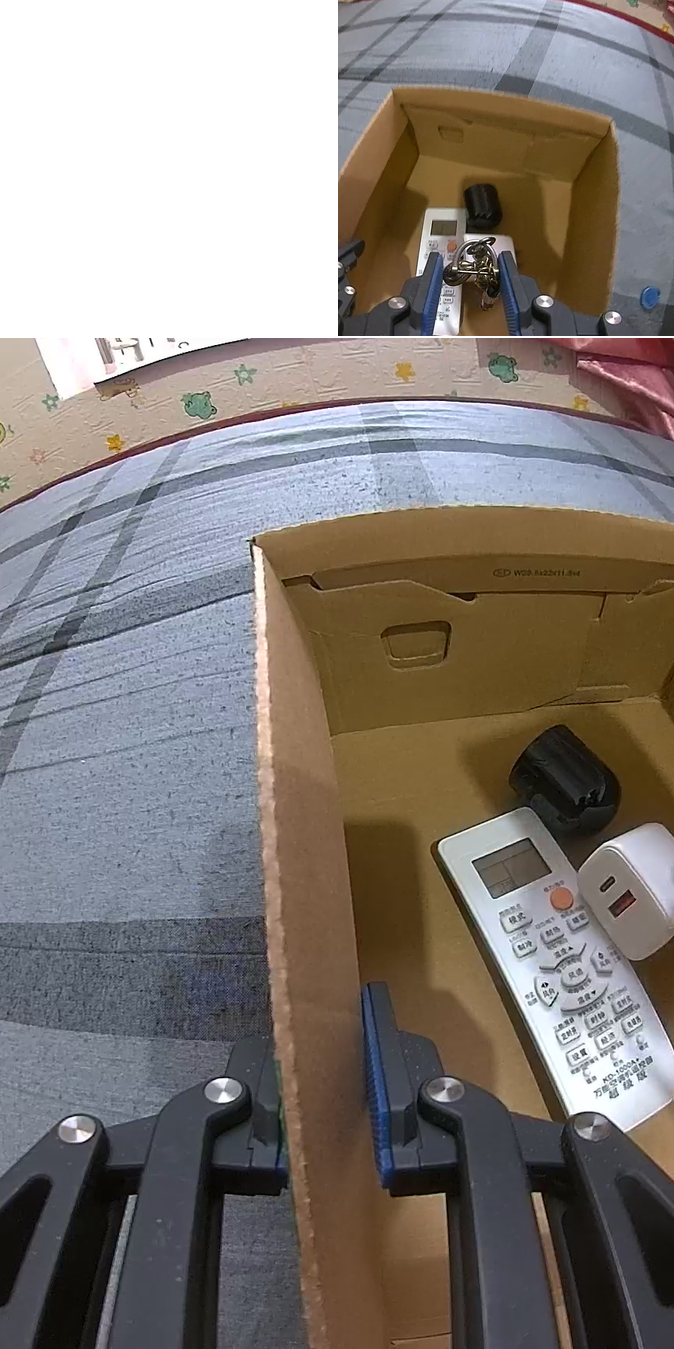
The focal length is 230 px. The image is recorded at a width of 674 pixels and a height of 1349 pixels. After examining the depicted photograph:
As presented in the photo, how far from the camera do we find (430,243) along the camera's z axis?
0.219 meters

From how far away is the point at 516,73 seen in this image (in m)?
0.402

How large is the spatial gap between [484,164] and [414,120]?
0.100 m

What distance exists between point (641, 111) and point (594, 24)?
36.5 centimetres

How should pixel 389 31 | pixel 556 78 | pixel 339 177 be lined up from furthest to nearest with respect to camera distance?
pixel 389 31
pixel 556 78
pixel 339 177

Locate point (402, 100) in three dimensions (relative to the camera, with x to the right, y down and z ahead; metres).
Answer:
(-0.105, -0.073, 0.218)

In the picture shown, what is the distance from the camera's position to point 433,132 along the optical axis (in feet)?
0.842

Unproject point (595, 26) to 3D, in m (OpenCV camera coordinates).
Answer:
(0.278, -0.421, 0.551)

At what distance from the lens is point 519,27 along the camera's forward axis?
0.516 metres

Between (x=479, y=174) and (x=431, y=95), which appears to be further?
(x=479, y=174)

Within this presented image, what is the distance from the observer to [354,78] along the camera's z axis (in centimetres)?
41.3

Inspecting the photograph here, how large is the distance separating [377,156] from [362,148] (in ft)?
0.069

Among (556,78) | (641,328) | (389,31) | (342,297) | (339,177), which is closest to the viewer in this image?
(342,297)

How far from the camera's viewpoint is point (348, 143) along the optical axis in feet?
1.020

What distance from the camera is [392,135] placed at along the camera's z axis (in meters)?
0.214

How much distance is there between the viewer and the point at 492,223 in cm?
23.0

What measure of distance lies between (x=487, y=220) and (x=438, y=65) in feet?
1.138

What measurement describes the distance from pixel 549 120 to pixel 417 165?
0.182m

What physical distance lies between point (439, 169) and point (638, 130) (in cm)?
32.9

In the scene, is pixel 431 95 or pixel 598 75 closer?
pixel 431 95

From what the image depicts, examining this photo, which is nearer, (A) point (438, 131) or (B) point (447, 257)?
(B) point (447, 257)

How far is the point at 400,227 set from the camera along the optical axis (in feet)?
0.796

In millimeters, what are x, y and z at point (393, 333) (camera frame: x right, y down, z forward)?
(-34, 51, 52)
